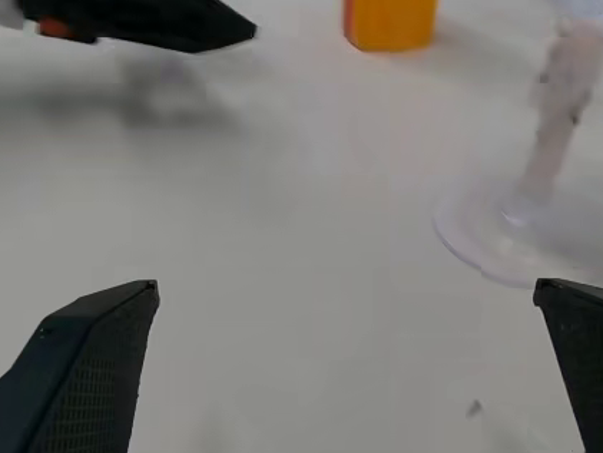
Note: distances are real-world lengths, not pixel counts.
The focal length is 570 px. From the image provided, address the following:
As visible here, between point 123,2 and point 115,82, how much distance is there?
0.06 m

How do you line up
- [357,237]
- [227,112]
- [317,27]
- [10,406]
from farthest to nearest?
[317,27], [227,112], [357,237], [10,406]

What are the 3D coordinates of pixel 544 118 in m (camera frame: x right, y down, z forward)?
(0.084, -0.037, 0.196)

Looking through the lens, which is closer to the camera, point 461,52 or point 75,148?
point 75,148

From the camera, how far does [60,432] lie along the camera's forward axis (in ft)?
0.21

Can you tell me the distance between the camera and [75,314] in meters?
0.08

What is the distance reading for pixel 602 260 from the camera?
206mm

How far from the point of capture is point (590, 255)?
0.679 ft

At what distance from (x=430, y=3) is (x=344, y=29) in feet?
0.18

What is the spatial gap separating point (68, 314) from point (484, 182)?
201 millimetres

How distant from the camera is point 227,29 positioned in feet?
0.92

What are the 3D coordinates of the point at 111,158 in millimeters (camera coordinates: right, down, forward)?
(-85, -30, 253)

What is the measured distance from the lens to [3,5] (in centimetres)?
25.7

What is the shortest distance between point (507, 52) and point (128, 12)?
23.2 centimetres

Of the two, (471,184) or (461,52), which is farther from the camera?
(461,52)

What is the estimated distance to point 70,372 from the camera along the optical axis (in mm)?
68

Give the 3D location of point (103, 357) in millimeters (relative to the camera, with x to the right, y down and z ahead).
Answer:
(-27, 18, 77)

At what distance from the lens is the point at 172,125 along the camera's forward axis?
0.28 m

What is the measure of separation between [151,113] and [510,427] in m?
0.22

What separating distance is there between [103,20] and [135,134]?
5.3 cm

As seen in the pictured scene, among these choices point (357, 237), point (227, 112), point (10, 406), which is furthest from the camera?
point (227, 112)

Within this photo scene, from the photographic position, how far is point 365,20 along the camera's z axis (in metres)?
0.35

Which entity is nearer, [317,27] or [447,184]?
[447,184]
